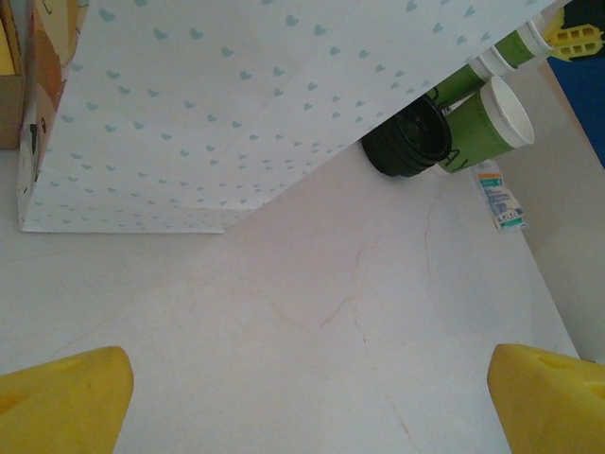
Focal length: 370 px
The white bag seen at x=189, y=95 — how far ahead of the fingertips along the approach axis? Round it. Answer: The white bag seen at x=189, y=95 is 2 inches ahead.
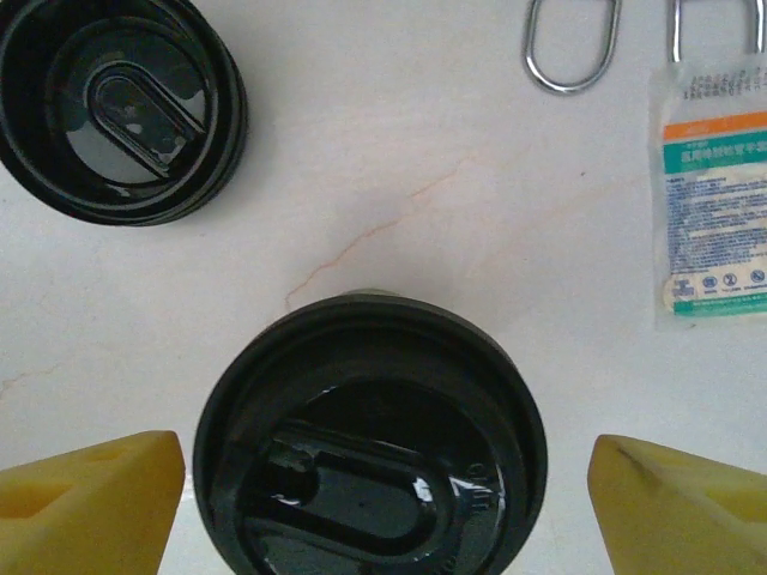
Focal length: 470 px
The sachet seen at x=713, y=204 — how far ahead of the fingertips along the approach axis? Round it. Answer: The sachet seen at x=713, y=204 is 6 inches ahead.
